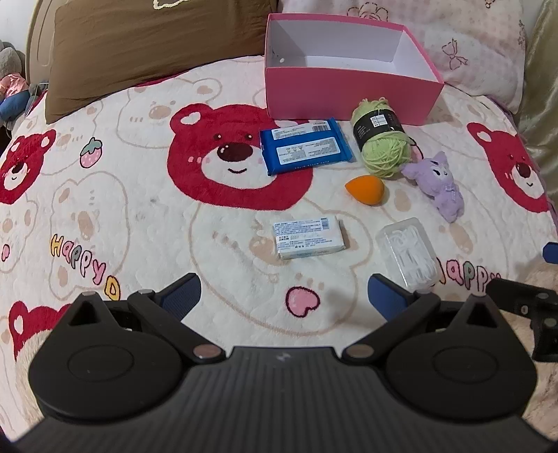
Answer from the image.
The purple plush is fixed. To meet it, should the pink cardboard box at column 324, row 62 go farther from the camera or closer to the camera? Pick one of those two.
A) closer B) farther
A
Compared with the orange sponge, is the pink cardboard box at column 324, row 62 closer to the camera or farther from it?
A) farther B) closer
A
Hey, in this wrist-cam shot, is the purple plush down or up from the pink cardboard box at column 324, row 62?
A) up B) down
B
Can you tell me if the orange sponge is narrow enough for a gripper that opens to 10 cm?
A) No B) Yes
B
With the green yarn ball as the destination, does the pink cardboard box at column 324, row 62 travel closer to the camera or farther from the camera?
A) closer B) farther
A
